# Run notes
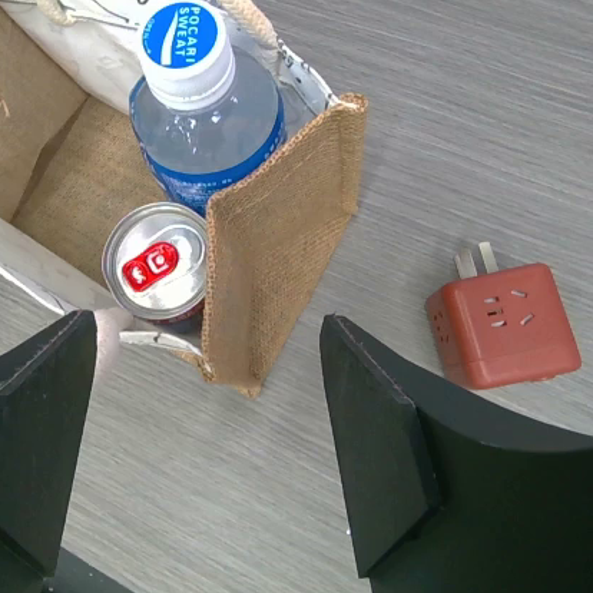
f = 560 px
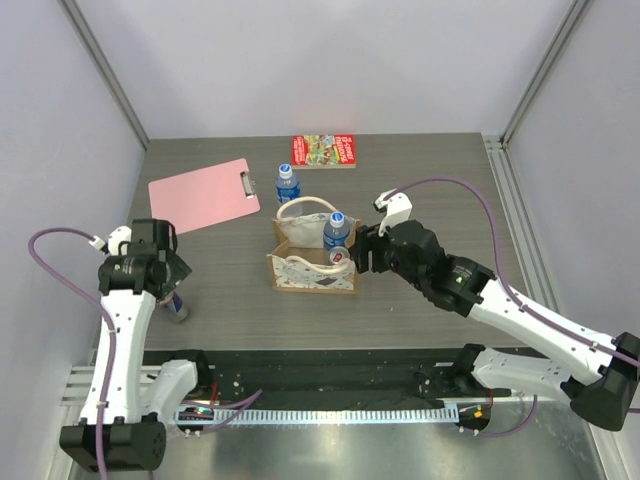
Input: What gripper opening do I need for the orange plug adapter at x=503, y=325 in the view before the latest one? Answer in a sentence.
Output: To fit around the orange plug adapter at x=503, y=325 in the view before the latest one, the fingers should spread 2.6 inches.
